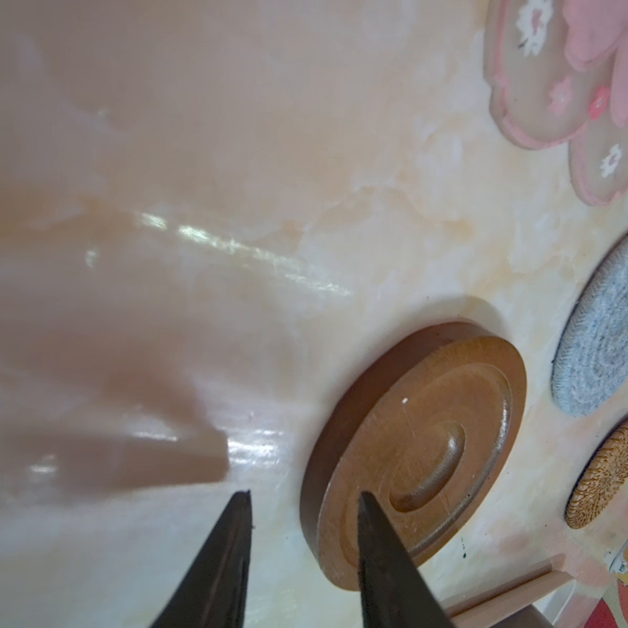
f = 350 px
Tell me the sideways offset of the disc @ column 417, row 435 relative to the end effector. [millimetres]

Maybe 43 millimetres to the right.

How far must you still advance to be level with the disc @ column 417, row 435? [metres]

0.034 metres.

